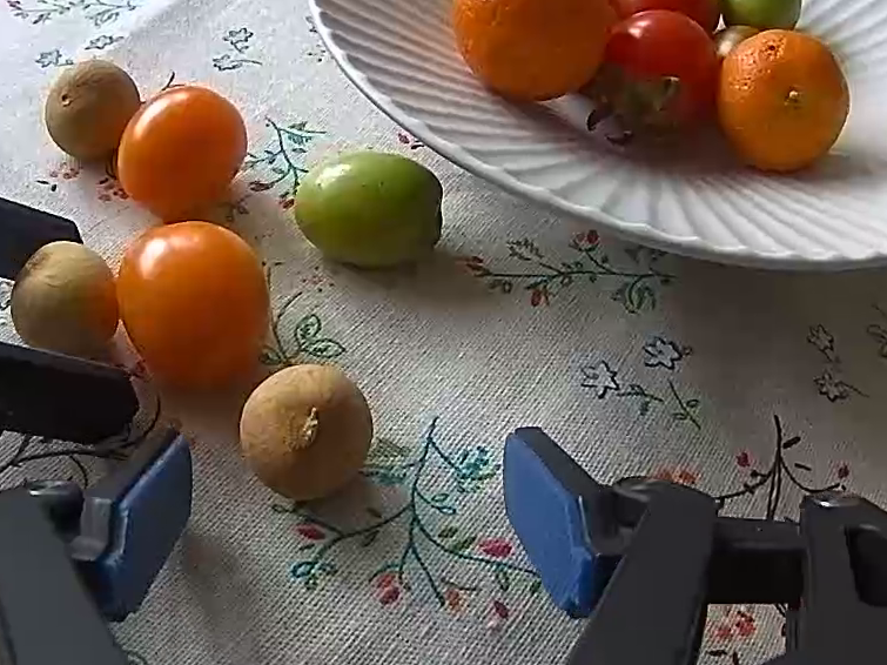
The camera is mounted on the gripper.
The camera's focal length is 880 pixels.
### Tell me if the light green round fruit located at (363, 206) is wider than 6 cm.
No.

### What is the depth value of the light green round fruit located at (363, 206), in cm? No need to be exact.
Looks like 19 cm.

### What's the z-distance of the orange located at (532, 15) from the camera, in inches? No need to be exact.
8 in, roughly.

